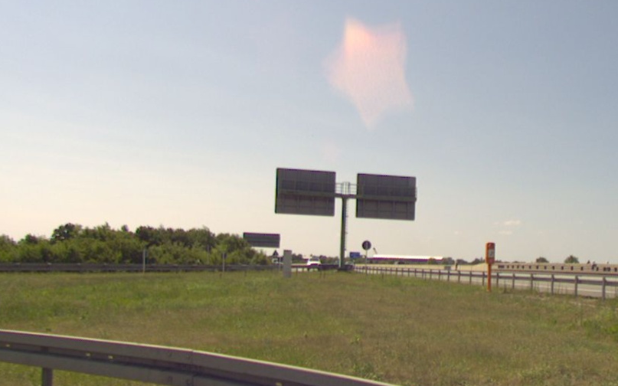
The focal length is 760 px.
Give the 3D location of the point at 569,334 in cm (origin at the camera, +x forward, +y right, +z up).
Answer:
(1392, 493, -258)

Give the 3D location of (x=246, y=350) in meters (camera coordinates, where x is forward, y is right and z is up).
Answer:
(11.58, -0.93, -2.32)

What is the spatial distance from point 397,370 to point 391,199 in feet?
214

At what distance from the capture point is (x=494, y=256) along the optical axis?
29.5 meters

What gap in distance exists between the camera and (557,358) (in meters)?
10.0

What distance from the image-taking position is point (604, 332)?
1522 centimetres

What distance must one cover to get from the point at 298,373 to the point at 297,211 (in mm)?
64291

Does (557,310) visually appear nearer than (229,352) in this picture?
No

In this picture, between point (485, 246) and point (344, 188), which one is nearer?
point (485, 246)

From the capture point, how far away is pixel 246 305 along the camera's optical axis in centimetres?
2167

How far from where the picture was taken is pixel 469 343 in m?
11.8

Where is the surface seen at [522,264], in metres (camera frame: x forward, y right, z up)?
(51.04, 14.65, -4.69)

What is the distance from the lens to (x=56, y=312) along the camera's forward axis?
20.4m

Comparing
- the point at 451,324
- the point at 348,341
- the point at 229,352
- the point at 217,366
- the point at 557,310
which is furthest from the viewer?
the point at 557,310

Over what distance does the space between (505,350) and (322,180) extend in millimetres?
63397

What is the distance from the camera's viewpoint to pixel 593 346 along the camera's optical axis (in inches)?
460

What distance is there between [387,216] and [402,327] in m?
59.7

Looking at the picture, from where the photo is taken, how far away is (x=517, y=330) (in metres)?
14.4

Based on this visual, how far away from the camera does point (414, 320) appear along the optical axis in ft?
57.0

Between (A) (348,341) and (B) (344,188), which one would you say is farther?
(B) (344,188)

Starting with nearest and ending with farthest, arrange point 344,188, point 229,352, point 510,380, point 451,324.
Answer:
point 510,380 < point 229,352 < point 451,324 < point 344,188

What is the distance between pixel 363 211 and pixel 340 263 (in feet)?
18.4

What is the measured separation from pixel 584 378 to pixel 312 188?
65513 mm
